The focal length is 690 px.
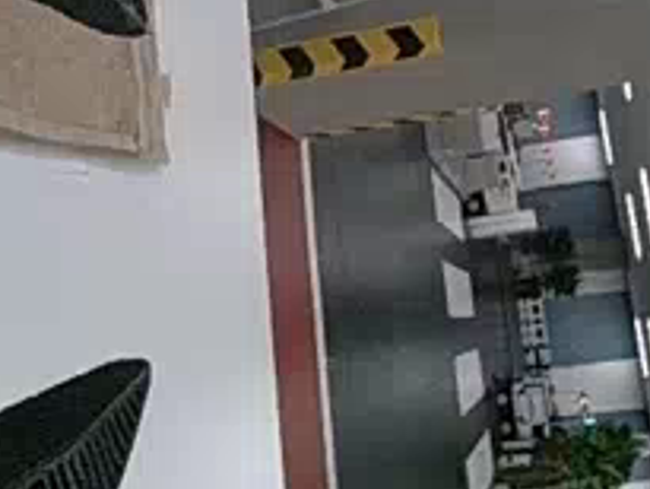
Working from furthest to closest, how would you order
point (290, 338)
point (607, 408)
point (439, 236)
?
point (607, 408), point (439, 236), point (290, 338)

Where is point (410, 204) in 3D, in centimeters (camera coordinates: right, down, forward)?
(71.1, -32.6, 562.2)

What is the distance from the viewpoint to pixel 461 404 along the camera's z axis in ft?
21.803

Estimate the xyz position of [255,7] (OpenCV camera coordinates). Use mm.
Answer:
(-233, -802, 2332)

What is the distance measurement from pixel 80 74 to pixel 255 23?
2.041 m

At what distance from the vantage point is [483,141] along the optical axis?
7.718 metres

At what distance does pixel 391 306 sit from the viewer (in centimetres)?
457.6

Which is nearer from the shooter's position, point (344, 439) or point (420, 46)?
point (420, 46)

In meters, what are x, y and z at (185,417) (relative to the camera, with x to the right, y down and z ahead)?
(-0.091, 0.114, 0.483)

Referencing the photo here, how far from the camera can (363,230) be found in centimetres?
419.8

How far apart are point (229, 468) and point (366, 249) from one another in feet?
12.070

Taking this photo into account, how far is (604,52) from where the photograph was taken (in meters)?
2.339

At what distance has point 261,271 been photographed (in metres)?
0.620

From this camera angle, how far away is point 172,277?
48.9 centimetres

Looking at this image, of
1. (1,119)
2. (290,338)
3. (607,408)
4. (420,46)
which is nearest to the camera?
(1,119)

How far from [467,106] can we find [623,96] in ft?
30.093

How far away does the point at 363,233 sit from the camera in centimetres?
418.4

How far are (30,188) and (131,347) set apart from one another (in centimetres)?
11.5

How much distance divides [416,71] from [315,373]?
144.4 centimetres

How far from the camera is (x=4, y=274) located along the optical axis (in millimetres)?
351

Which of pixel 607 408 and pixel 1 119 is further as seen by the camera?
pixel 607 408

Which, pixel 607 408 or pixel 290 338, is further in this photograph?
pixel 607 408

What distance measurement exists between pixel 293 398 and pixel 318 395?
30.5cm
